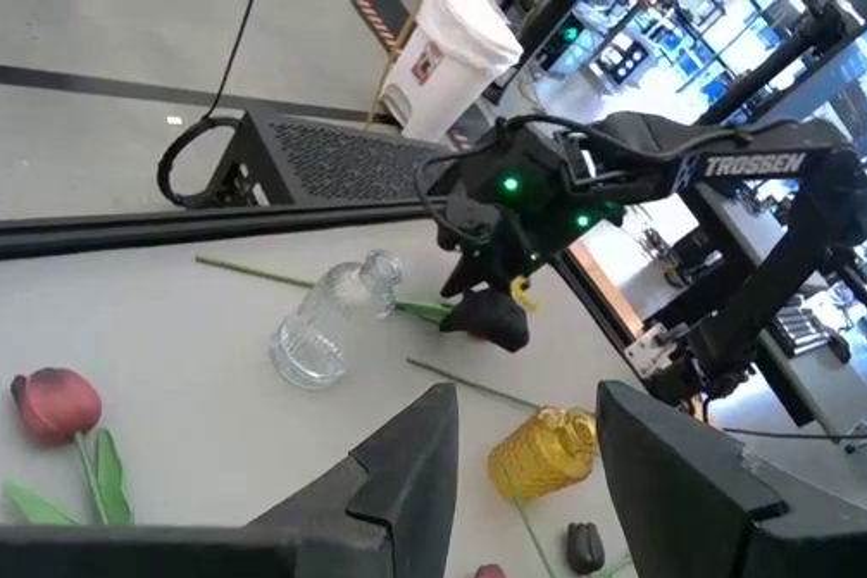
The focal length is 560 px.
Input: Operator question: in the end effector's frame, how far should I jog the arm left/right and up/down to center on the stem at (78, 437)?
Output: Left 235 mm / down 117 mm.
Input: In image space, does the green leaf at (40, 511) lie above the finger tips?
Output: No.
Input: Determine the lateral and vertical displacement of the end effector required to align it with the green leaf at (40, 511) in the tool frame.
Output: Left 236 mm / down 139 mm.
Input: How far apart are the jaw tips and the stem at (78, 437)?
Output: 316 mm.
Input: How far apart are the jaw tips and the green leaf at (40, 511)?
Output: 307 mm.
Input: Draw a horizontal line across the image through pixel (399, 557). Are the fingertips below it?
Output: No.
